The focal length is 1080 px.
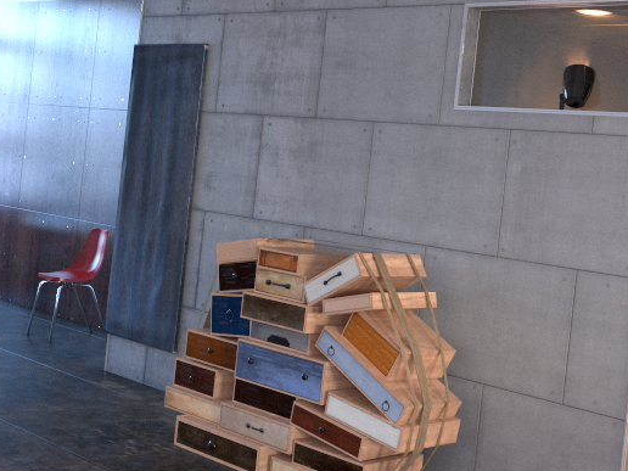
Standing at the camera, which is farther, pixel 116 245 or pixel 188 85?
pixel 116 245

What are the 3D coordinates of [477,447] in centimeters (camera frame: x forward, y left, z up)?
(590, -89, -115)

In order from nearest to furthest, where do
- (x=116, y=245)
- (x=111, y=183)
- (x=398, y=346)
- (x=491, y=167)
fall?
(x=398, y=346)
(x=491, y=167)
(x=116, y=245)
(x=111, y=183)

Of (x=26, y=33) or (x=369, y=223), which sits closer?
(x=369, y=223)

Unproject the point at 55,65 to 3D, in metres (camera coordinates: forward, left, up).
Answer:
(10.95, 2.62, 1.73)

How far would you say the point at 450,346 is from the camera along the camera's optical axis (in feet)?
18.9

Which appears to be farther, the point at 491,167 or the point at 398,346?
the point at 491,167

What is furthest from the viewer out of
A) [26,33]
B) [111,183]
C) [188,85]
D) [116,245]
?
[26,33]

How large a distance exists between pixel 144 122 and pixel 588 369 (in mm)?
4047

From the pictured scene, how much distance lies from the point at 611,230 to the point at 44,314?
6.87 meters

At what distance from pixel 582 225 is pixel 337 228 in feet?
5.66

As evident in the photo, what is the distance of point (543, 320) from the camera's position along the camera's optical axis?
18.4ft

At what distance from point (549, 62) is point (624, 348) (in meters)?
1.58

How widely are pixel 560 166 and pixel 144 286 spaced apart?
358cm

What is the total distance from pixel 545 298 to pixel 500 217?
520 mm

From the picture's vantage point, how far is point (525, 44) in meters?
5.87

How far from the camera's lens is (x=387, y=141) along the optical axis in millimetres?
6417

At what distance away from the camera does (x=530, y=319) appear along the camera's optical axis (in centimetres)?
568

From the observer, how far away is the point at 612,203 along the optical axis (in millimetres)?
5352

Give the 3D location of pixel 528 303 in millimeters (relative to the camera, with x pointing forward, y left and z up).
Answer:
(5688, -1137, -359)

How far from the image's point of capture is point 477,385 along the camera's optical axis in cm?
591

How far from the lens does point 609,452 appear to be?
5.33 meters

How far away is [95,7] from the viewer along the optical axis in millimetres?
10480
